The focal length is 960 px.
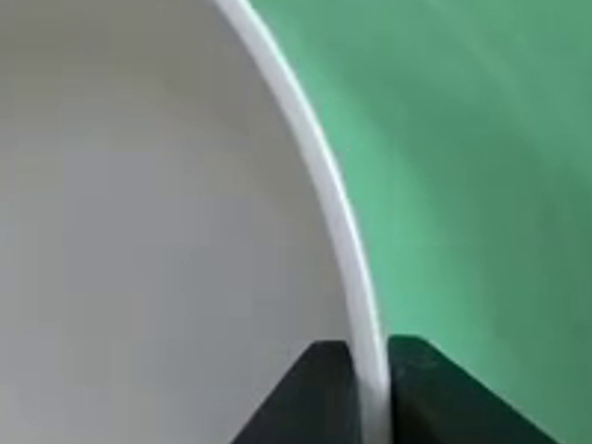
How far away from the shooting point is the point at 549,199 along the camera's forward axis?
0.543 feet

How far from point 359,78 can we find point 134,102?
1.96 inches

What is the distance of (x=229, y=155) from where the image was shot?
0.142m

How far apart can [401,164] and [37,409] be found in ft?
0.269

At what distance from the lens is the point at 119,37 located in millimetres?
144

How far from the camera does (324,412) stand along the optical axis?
0.273 ft

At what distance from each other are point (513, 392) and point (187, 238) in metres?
0.067

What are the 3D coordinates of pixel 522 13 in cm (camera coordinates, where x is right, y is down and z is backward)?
(3.7, -3.4, -15.9)

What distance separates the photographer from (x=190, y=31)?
12.9 centimetres

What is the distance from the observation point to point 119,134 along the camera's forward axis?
0.518 ft

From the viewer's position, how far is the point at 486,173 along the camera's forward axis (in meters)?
0.173

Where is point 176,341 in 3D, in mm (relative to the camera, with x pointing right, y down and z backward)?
(-20, 20, -160)

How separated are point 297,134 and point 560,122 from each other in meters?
0.075

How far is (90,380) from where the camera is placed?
0.564 ft

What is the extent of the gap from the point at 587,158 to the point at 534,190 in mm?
13

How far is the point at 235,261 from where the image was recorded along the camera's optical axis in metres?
0.147

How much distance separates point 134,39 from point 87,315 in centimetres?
5.4

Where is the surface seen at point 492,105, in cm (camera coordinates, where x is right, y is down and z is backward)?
(3.4, -2.0, -16.9)
